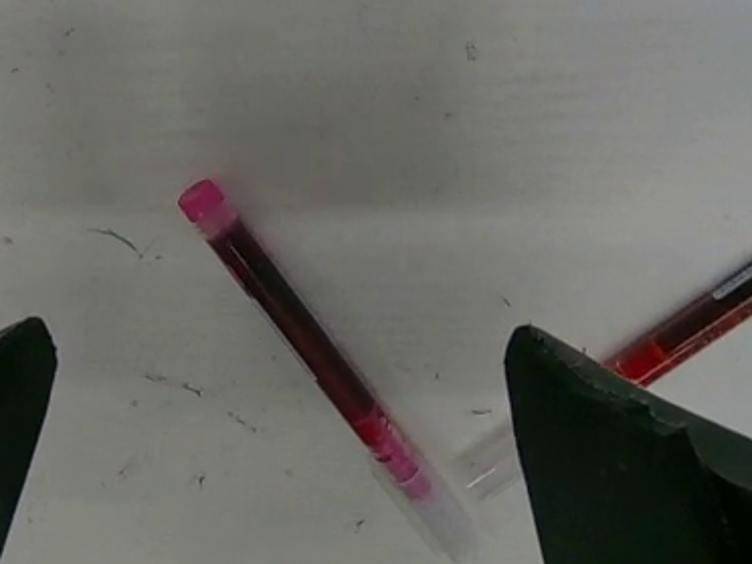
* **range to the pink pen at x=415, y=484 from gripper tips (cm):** 10.5
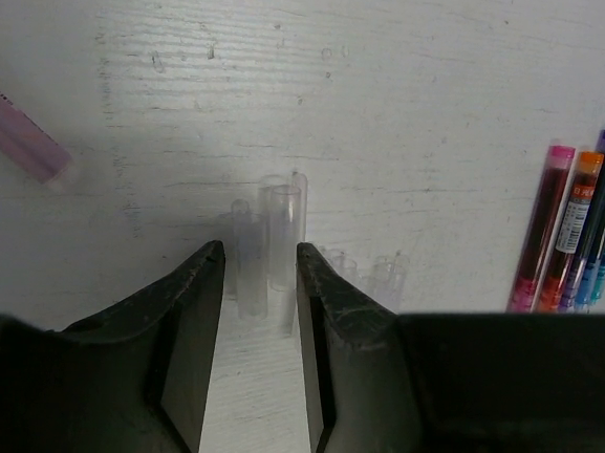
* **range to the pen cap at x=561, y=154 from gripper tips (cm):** 17.0
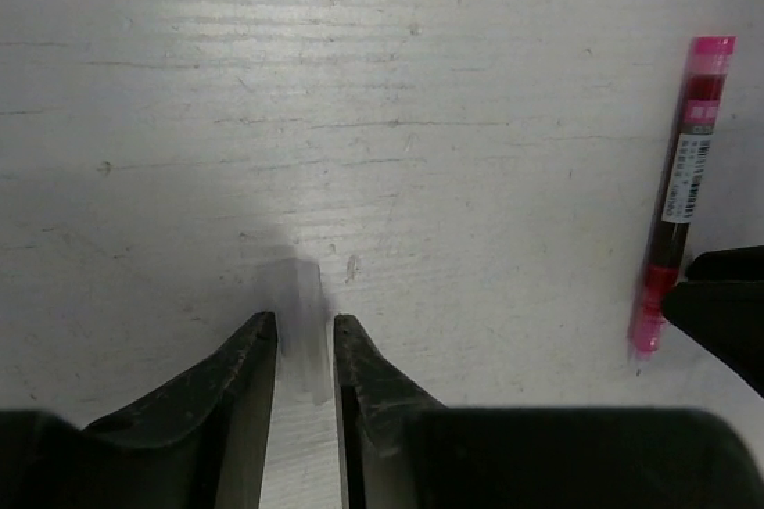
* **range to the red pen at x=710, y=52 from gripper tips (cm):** 14.9
